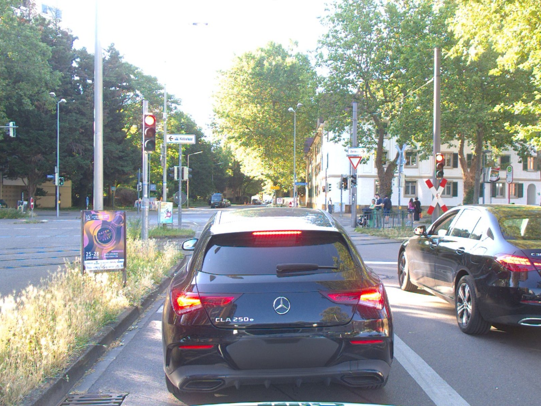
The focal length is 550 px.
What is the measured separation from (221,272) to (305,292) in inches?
23.3

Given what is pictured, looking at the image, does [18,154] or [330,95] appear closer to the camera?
[330,95]

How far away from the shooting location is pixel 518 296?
17.7ft

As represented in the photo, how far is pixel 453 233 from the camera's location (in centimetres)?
720

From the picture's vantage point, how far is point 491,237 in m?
6.08

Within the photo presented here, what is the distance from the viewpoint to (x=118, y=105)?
202 ft

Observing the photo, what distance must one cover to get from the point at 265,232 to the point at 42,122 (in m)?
54.7

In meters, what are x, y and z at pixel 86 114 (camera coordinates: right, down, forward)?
(-18.67, -8.54, 55.39)

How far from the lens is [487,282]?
567cm

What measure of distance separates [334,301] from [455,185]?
5887 cm

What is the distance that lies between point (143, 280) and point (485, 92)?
31.8 m

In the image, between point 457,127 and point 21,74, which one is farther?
point 21,74

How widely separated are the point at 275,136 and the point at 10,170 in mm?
28537

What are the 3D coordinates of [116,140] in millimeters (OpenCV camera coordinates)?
(-17183, -6658, 60965)

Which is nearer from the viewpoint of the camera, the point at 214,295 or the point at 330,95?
the point at 214,295

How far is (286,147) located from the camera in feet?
209

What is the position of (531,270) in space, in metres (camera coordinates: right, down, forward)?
(2.57, 0.63, 5.37)

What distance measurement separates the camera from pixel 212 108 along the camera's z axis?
7059 centimetres

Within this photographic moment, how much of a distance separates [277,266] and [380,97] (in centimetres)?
4784

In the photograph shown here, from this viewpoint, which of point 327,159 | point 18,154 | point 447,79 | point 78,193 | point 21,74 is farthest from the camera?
point 78,193

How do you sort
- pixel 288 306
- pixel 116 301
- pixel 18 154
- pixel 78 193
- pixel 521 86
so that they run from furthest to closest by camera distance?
pixel 78 193 > pixel 18 154 > pixel 521 86 > pixel 116 301 > pixel 288 306

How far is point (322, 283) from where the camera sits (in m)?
3.59

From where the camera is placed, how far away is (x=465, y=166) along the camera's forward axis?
159ft
